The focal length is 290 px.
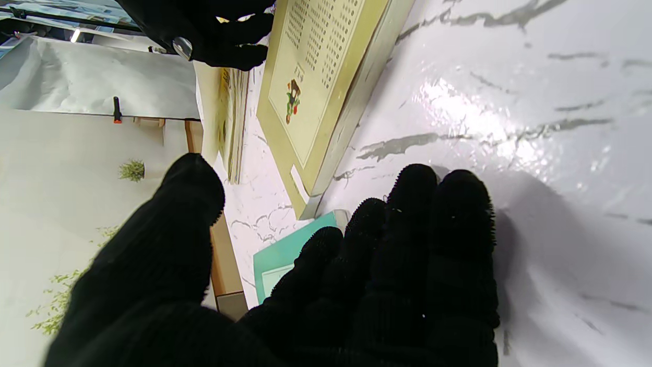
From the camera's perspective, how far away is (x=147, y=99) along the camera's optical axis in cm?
185.7

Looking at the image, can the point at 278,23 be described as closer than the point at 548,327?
No

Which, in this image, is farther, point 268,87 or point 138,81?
point 138,81

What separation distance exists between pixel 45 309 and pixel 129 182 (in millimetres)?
371

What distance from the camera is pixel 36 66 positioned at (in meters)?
1.870

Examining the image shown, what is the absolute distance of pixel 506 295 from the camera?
0.096 metres

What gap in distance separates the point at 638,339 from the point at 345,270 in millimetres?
77

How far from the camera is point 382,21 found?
0.130 metres

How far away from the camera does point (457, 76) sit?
0.363 feet

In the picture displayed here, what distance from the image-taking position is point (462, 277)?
7.7 centimetres

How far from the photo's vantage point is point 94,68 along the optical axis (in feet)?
6.496

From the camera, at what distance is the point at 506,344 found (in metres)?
0.096

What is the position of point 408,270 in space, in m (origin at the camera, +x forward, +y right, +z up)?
(0.084, 0.024, -0.025)

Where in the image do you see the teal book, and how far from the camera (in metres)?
(285,257), 0.246 metres

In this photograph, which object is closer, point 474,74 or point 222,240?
point 474,74

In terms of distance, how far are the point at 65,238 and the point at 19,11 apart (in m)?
1.064

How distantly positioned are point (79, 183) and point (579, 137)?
3.100ft

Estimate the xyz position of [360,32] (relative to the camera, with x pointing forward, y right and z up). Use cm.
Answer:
(14.1, 1.6, 7.3)
